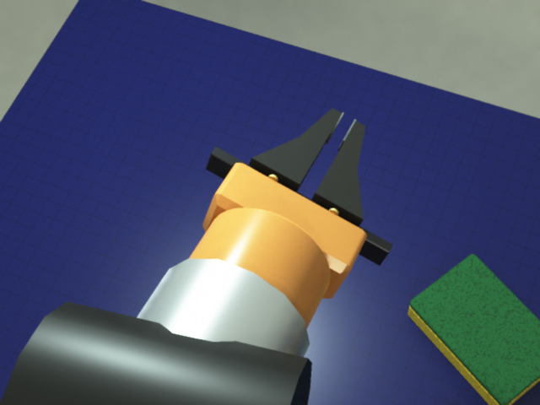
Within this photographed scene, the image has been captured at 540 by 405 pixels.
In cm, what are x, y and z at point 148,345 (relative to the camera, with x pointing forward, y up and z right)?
(34.2, -5.4, -4.6)

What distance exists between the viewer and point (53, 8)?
1736mm

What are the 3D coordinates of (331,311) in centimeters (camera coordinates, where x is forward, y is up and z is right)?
(68.3, -8.3, 4.6)

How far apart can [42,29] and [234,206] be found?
1.394 m

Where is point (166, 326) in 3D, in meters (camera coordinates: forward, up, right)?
(0.361, -0.050, -0.041)

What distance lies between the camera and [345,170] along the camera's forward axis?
46.6 centimetres

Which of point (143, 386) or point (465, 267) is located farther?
point (465, 267)

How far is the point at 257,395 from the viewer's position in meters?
0.326

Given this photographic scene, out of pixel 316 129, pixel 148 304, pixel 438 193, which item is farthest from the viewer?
pixel 438 193

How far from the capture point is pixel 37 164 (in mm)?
760

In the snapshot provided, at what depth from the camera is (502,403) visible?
2.029ft

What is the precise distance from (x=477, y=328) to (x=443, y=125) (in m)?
0.190

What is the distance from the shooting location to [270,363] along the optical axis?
1.124ft

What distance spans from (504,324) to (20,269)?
1.226 feet

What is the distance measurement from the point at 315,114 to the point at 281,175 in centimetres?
32.8

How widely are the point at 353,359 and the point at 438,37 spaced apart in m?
1.098

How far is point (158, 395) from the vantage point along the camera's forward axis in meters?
0.324

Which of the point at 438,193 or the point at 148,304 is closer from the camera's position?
the point at 148,304

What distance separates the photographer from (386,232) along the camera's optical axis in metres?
0.711

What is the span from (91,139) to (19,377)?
45.8 centimetres

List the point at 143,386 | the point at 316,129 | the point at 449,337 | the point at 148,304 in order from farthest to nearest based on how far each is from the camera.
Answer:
the point at 449,337 → the point at 316,129 → the point at 148,304 → the point at 143,386

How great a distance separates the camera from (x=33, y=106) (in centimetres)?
78.8

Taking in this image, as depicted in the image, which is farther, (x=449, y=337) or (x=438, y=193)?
(x=438, y=193)
